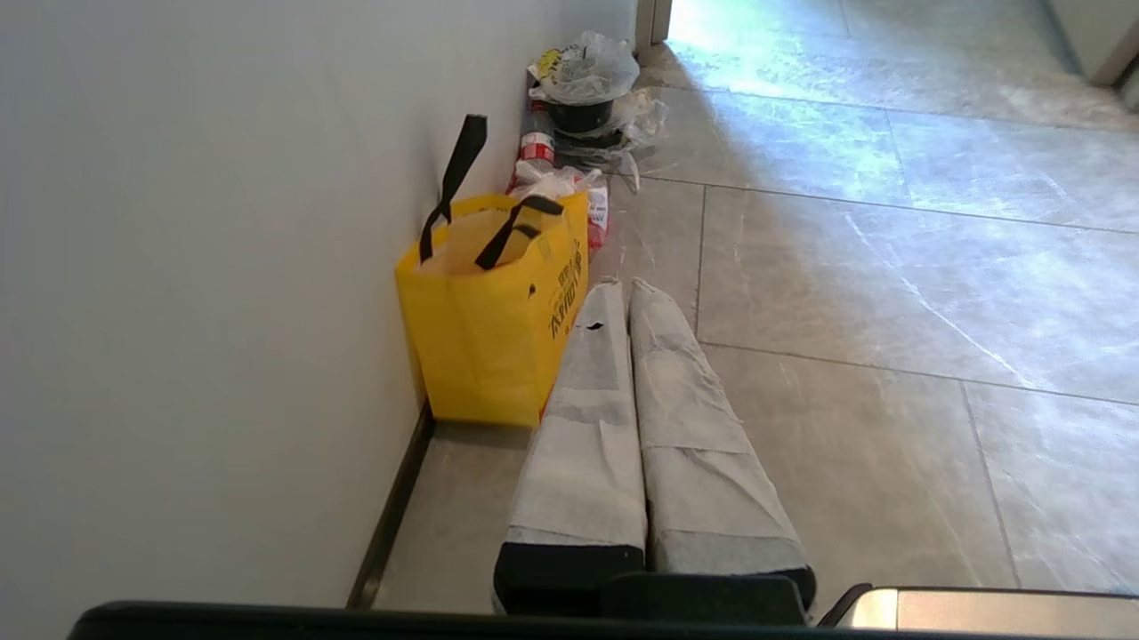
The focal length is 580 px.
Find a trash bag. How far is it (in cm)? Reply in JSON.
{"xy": [587, 72], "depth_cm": 111.1}
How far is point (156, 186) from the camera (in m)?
0.333
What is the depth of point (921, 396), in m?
0.874
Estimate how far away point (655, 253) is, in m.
1.072
